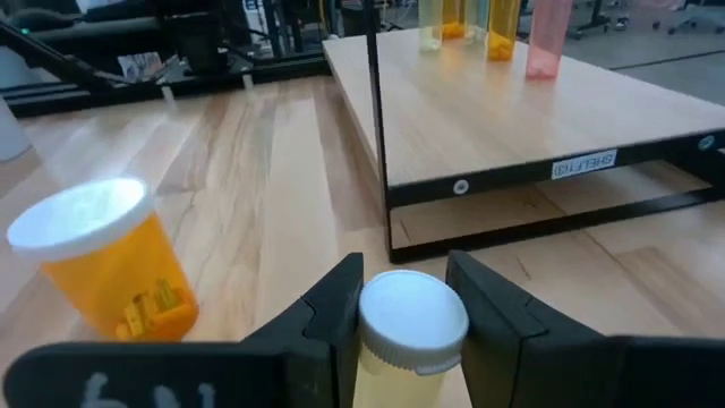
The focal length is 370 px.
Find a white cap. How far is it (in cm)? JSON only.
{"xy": [414, 321], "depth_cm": 8.2}
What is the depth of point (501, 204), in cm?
22.2
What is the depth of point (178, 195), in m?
0.274
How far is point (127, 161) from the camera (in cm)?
33.7
